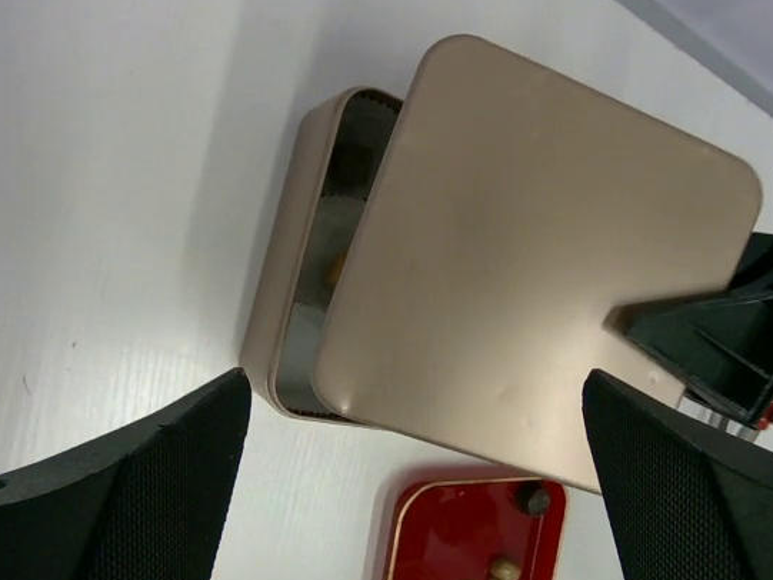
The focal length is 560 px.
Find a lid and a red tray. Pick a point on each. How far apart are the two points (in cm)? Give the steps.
Lid: pixel (533, 205), depth ≈ 26.0 cm
Red tray: pixel (453, 526), depth ≈ 43.5 cm
Difference in the image plane ≈ 21.6 cm
Depth difference = 43.5 - 26.0 = 17.5 cm
Straight-line distance = √(difference in the image plane² + depth difference²) = √(21.6² + 17.5²) = 27.8 cm
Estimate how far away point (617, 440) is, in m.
0.126
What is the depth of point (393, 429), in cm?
26.1
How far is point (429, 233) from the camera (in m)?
0.254
